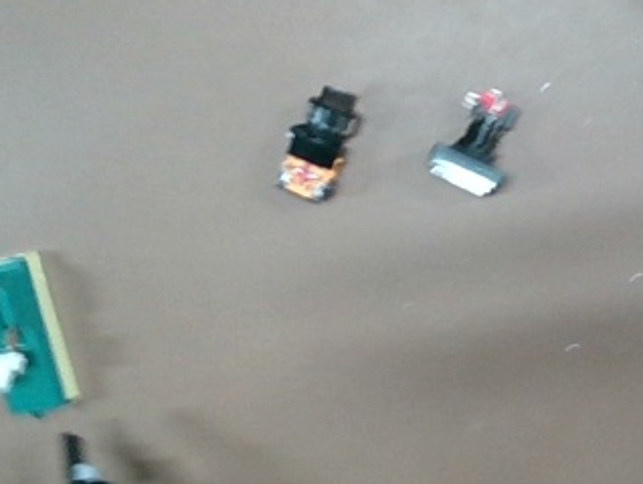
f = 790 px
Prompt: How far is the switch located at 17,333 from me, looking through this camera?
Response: 62.2 centimeters

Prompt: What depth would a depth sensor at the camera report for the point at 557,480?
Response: 56.1 centimeters

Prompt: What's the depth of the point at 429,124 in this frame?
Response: 54.3 centimeters

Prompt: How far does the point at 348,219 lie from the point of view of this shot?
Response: 57.0 centimeters

